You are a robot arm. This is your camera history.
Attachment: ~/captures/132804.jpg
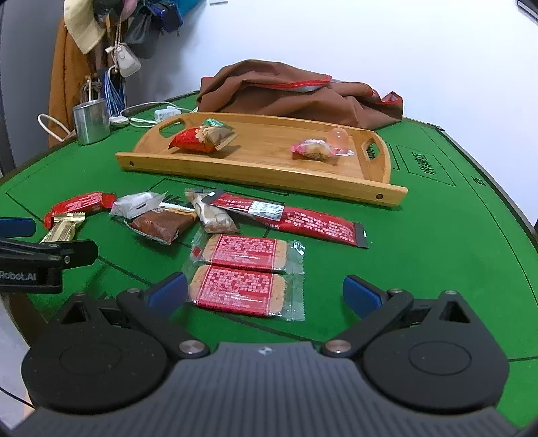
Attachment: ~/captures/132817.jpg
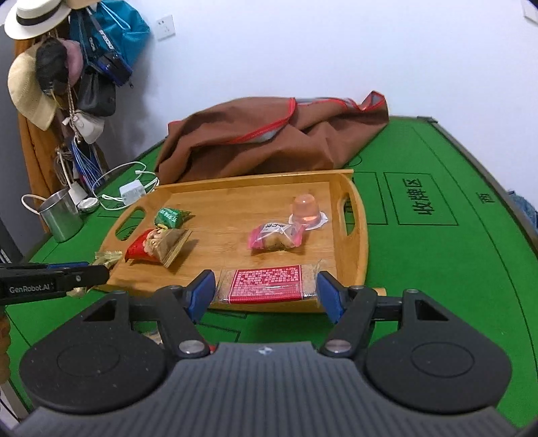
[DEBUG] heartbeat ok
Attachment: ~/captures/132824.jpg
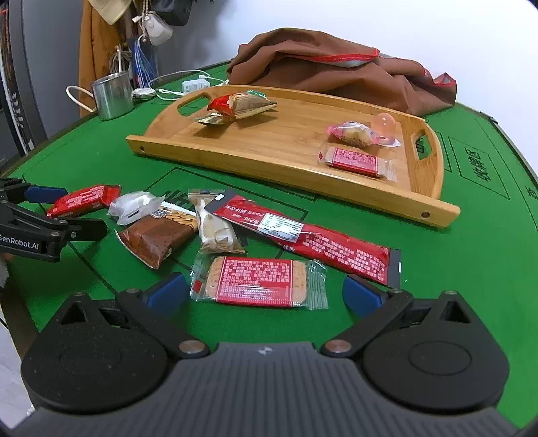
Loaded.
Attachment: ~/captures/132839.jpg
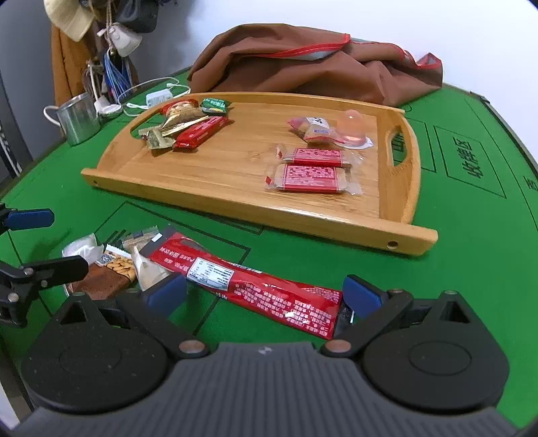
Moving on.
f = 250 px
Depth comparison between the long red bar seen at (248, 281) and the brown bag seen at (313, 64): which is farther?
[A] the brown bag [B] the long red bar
[A] the brown bag
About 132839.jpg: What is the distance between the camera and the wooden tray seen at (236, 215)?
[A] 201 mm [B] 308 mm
[A] 201 mm
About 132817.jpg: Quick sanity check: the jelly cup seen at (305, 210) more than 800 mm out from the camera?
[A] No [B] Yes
[A] No
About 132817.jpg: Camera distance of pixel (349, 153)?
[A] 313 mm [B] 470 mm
[B] 470 mm
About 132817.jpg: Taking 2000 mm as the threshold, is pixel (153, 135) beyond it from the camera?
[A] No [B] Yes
[A] No
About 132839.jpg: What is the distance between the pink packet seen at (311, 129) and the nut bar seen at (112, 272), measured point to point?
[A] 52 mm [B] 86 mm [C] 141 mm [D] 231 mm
[D] 231 mm
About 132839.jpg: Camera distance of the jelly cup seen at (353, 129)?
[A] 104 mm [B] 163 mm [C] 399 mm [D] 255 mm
[D] 255 mm
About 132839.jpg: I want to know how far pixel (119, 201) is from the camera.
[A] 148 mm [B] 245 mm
[B] 245 mm
